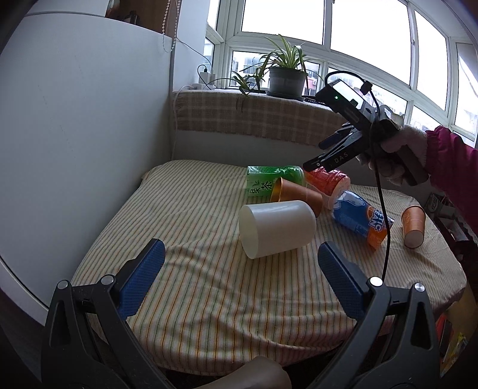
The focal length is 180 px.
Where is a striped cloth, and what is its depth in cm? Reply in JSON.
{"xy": [216, 308], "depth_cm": 17.2}
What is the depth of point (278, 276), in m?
0.220
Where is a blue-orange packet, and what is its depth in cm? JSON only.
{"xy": [352, 211], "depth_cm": 28.2}
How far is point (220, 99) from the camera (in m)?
0.514
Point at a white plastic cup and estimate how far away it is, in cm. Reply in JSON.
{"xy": [271, 229], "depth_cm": 21.3}
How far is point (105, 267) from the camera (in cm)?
18.9
